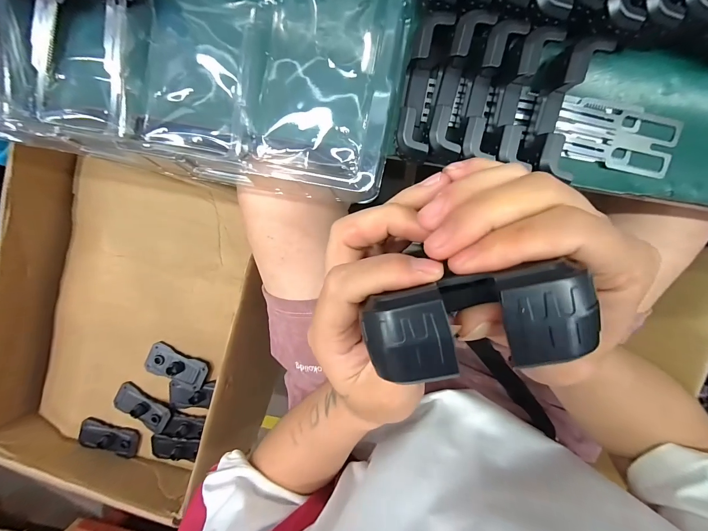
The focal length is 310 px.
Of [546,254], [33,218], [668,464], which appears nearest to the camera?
[546,254]

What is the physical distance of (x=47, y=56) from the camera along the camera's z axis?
0.839ft

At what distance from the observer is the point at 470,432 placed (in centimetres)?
31.7

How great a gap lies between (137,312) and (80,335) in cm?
11.4

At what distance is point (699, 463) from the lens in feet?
0.70

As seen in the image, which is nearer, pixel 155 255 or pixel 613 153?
pixel 613 153

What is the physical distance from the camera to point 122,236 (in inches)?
21.63

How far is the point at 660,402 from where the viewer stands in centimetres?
23.7

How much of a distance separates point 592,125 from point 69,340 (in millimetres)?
831

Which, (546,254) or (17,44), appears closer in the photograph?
(546,254)

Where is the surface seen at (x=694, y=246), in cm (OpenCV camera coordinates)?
(33.7, -1.9, 30.5)

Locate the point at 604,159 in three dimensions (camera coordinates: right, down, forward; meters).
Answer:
(0.195, -0.082, 0.241)

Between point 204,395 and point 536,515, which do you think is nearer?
point 536,515

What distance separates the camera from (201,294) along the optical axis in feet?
1.86

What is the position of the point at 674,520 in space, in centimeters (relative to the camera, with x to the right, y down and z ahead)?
(22.5, 17.9, 21.7)

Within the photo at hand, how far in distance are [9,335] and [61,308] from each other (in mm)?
80

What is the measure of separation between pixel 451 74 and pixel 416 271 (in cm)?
19.2

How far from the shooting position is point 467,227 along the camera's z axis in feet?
0.38

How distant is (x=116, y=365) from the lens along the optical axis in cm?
58.3

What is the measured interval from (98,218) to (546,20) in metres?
0.68

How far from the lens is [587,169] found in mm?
247

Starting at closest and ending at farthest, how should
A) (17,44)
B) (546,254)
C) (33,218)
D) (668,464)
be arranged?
(546,254) → (668,464) → (17,44) → (33,218)

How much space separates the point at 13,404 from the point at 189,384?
1.184 ft
